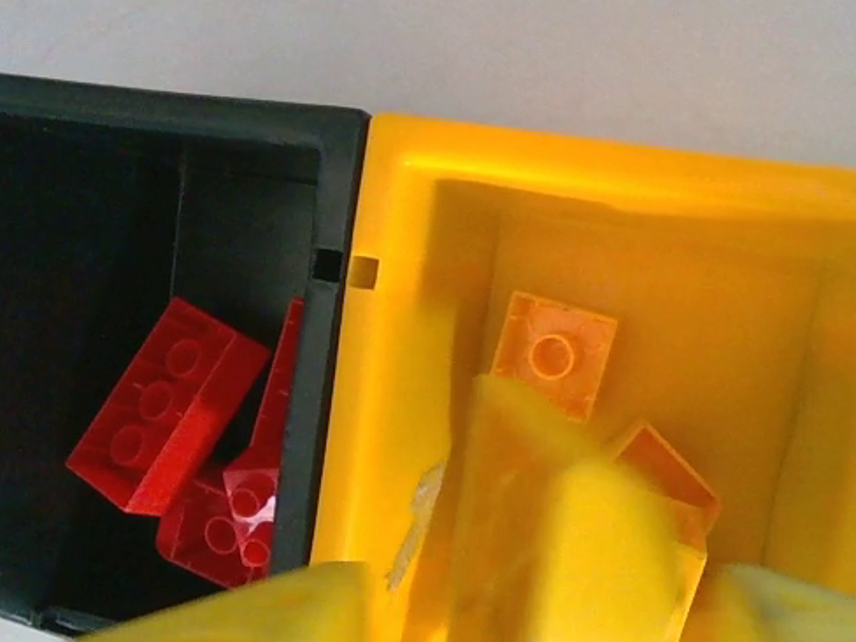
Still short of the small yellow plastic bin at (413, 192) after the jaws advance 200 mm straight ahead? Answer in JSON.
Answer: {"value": false}
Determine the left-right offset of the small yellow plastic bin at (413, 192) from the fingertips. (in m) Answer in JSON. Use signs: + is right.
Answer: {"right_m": -0.028}
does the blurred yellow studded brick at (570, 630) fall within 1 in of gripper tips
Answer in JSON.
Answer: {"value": true}
